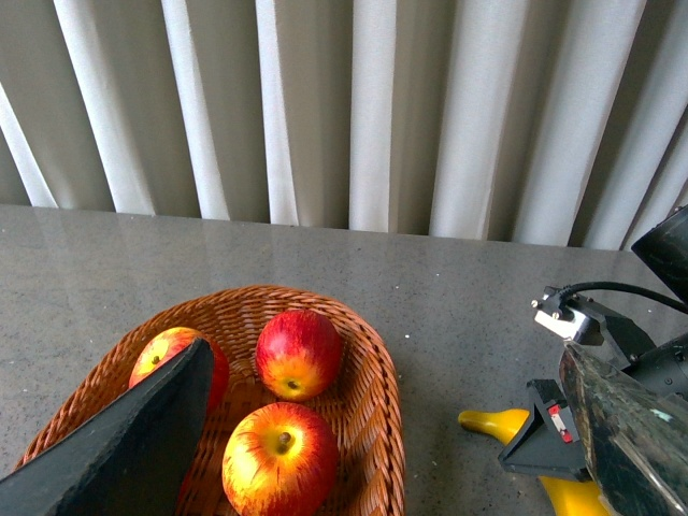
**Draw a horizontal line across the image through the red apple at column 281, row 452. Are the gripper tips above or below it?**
above

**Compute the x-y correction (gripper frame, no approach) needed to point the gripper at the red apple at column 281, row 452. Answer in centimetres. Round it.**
left by 5 centimetres, down by 16 centimetres

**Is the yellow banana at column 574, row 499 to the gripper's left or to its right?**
right

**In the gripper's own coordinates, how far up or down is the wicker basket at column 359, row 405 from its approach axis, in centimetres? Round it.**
down by 20 centimetres

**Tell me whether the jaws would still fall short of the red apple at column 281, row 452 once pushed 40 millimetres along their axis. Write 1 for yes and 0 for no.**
1

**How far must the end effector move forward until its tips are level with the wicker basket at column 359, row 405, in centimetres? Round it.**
about 16 centimetres

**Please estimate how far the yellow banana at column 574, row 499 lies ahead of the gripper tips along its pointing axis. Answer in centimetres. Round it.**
about 9 centimetres

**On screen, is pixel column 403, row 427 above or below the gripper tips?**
below

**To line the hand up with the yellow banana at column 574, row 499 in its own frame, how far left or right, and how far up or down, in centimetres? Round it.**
right by 15 centimetres, down by 21 centimetres

